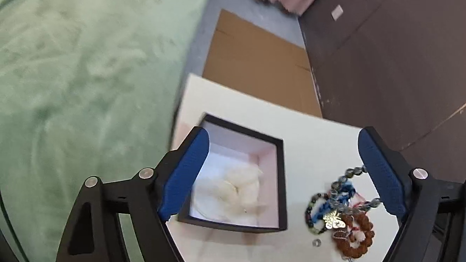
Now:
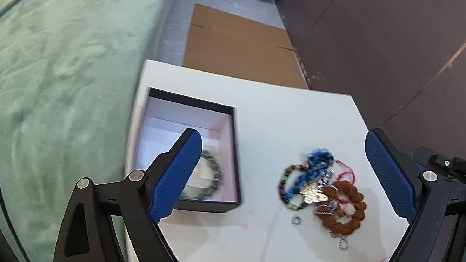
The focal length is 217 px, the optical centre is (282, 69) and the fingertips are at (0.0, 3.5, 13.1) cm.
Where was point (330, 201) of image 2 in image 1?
[346, 228]
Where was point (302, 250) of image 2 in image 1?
out of view
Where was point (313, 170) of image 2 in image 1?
[336, 200]
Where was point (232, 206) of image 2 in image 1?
[272, 230]
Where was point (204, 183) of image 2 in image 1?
[246, 207]
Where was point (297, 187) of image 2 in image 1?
[321, 213]
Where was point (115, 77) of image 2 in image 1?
[156, 88]
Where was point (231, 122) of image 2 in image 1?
[278, 153]
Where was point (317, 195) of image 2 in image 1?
[337, 221]
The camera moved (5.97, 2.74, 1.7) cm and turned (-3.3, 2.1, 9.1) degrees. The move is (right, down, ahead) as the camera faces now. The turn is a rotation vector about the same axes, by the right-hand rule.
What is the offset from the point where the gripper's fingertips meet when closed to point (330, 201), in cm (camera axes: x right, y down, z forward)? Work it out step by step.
Same point in image 1: (346, 228)
Lens distortion: too large to triangulate
Depth ~ 26.3 cm
Right of the camera ~ 6.9 cm
Down from the camera ~ 18.8 cm
From the fingertips = (right, down, depth) - fingertips = (6.9, 18.8, 26.3) - (0.0, 3.5, 13.1) = (6.9, 15.3, 13.2) cm
Between the fingers? no
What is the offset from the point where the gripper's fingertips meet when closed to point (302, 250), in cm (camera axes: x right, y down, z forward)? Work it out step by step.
Same point in image 1: out of view, so can't triangulate
Depth ~ 20.0 cm
Right of the camera ~ 2.6 cm
Down from the camera ~ 22.6 cm
From the fingertips = (right, down, depth) - fingertips = (2.6, 22.6, 20.0) - (0.0, 3.5, 13.1) = (2.6, 19.1, 6.9) cm
Between the fingers? no
